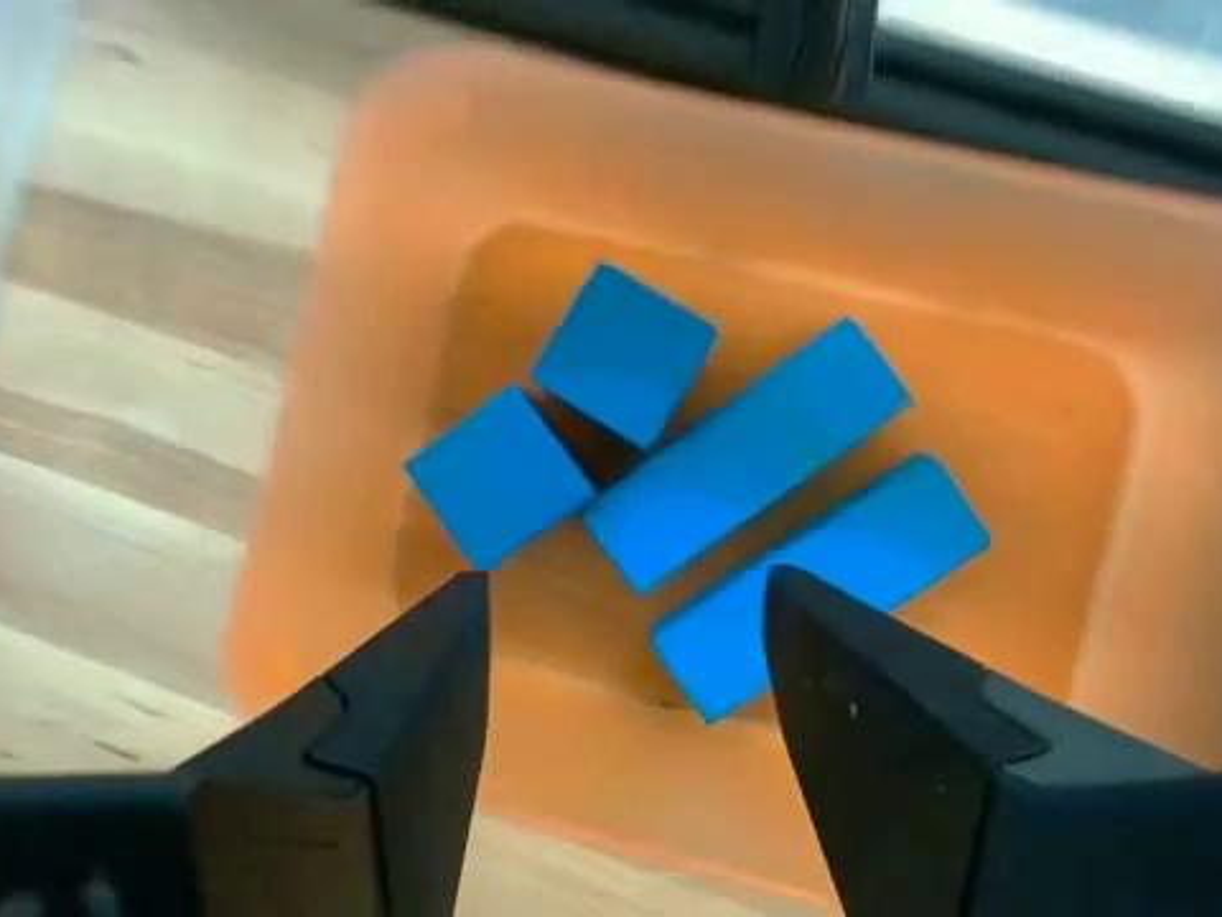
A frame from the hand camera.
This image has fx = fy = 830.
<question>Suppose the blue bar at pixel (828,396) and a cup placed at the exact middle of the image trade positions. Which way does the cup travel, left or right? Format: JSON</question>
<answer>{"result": "right"}</answer>
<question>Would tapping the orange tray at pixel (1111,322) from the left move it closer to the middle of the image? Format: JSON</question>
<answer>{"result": "no"}</answer>
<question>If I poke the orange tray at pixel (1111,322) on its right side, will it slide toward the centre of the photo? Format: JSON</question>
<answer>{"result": "yes"}</answer>
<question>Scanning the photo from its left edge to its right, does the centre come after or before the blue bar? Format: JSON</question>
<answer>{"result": "before"}</answer>
